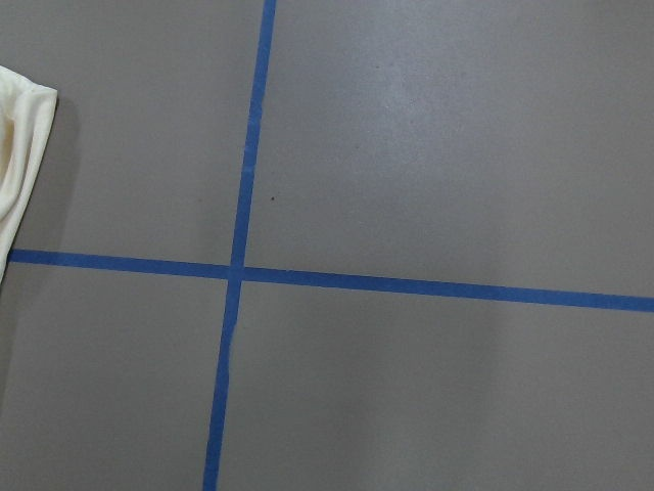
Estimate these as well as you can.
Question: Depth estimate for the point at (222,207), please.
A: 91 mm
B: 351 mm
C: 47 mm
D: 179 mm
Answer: B

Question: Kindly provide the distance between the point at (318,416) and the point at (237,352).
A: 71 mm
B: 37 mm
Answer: A

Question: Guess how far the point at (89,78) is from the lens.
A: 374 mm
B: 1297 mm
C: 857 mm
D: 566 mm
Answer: A

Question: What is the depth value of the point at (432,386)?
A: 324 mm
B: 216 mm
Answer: A

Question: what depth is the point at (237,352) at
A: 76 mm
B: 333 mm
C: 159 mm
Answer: B

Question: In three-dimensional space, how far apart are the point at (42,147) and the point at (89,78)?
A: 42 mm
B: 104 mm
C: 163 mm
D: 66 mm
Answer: D

